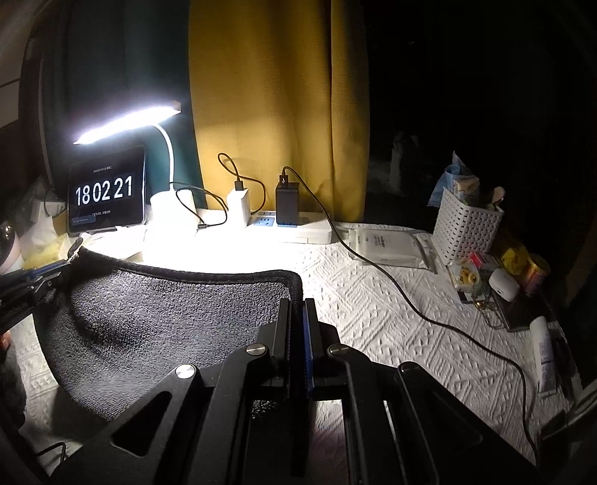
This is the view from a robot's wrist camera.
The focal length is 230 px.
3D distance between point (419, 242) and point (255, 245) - 0.30 m
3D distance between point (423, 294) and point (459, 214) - 0.14 m
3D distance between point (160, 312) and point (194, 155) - 0.37 m
